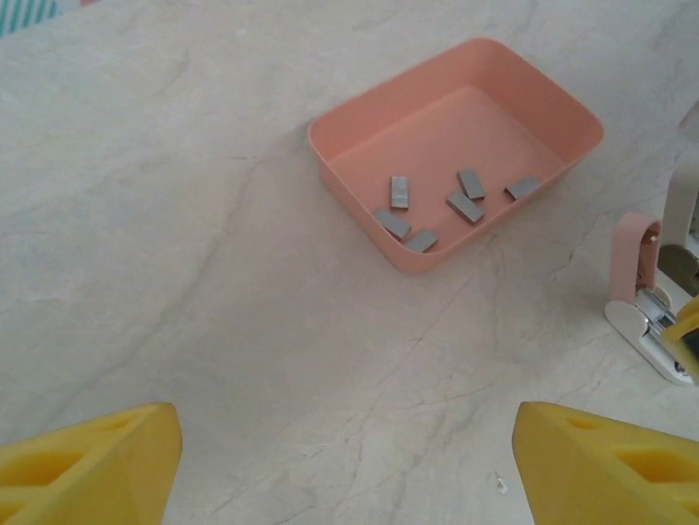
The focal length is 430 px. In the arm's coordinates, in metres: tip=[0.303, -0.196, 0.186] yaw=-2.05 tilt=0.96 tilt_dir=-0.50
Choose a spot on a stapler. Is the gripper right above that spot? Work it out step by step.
Stapler: at (646, 289)
Where the gripper would land: (340, 471)
Offset right in the picture ~ 0.191 m
Offset up in the picture ~ 0.098 m
Picture right, in the arm's axes = (cos(yaw), sin(yaw)) = (cos(-2.05), sin(-2.05)) = (-0.461, -0.887)
Picture up, in the arm's axes = (-sin(yaw), cos(yaw)) = (0.887, -0.461)
Move = offset right * picture right + offset up * picture up = 0.191 * (-0.461, -0.887) + 0.098 * (0.887, -0.461) = (-0.001, -0.215) m
New position = tip + move = (0.303, -0.196) + (-0.001, -0.215) = (0.302, -0.411) m
Length of the move = sqrt((-0.001)**2 + (-0.215)**2) = 0.215 m
Lined up (within 0.02 m)? 0.215 >= 0.02, so no
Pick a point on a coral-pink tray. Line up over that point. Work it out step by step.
Coral-pink tray: at (360, 128)
Where the gripper would land: (340, 471)
Offset right in the picture ~ 0.018 m
Offset up in the picture ~ 0.235 m
Picture right, in the arm's axes = (cos(yaw), sin(yaw)) = (cos(-2.05), sin(-2.05)) = (-0.461, -0.887)
Picture up, in the arm's axes = (-sin(yaw), cos(yaw)) = (0.887, -0.461)
Move = offset right * picture right + offset up * picture up = 0.018 * (-0.461, -0.887) + 0.235 * (0.887, -0.461) = (0.200, -0.124) m
New position = tip + move = (0.303, -0.196) + (0.200, -0.124) = (0.503, -0.320) m
Length of the move = sqrt(0.200**2 + (-0.124)**2) = 0.235 m
Lined up to begin with (within 0.02 m)? 0.235 >= 0.02, so no
